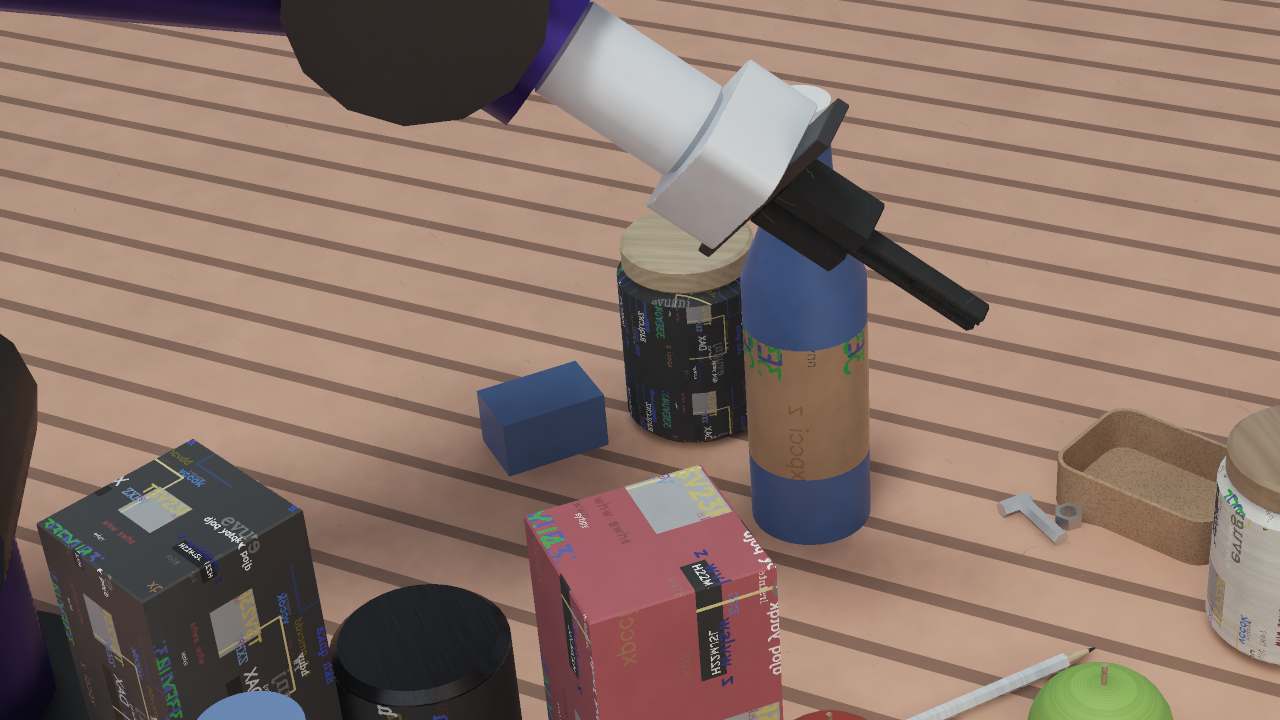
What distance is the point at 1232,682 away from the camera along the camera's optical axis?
3.299 ft

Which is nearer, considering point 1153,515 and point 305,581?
point 305,581

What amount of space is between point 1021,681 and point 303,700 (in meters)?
0.337

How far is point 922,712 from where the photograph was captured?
3.291ft

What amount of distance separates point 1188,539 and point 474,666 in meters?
0.379

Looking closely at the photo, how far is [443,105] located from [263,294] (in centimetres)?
49.3

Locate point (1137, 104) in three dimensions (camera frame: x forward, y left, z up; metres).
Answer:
(1.475, -0.328, 0.169)

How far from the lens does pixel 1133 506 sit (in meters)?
1.084

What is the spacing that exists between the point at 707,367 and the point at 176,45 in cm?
67.1

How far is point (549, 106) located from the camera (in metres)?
1.531

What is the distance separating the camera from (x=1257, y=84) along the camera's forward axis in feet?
4.877

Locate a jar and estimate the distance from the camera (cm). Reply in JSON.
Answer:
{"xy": [682, 331], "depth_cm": 114.3}

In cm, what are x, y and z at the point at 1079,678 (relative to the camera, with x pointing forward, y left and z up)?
(93.3, -18.3, -13.3)

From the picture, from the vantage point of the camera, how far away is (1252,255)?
1308mm

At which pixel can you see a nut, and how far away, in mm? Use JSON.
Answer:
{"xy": [1068, 516], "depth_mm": 1114}

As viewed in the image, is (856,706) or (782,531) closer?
(856,706)

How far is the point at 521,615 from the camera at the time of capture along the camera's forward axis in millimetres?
1079

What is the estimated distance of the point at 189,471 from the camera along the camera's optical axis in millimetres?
845

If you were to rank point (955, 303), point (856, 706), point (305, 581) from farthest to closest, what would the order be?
point (856, 706)
point (955, 303)
point (305, 581)
